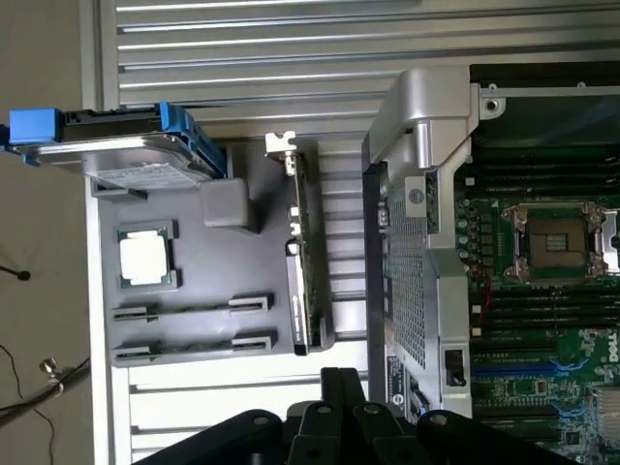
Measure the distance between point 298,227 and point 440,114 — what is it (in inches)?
5.06

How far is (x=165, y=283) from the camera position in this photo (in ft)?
1.175

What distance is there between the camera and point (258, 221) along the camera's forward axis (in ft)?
1.183

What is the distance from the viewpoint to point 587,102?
226 mm

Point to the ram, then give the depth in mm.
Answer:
[189,310], 361 mm

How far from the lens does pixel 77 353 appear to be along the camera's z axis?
1.205 metres

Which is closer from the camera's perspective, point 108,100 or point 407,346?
point 407,346

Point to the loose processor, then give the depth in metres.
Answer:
(145, 257), 0.356 metres

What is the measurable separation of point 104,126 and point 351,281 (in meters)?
0.249

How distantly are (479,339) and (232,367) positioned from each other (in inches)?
9.32

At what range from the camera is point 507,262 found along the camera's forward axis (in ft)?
1.176

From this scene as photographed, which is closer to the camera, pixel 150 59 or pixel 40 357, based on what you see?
pixel 150 59

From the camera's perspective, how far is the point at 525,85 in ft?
0.692

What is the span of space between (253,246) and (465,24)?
1.022 ft

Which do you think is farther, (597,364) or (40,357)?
(40,357)

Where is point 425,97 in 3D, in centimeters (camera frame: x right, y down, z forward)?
(6.5, -7.8, 21.1)

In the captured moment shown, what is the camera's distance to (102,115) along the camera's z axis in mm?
226

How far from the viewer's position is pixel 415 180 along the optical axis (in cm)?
22.4

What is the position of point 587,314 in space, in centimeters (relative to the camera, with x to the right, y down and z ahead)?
(26.2, 7.3, 35.5)

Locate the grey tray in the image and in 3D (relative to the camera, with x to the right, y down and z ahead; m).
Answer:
(242,276), at (-0.064, 0.038, 0.369)
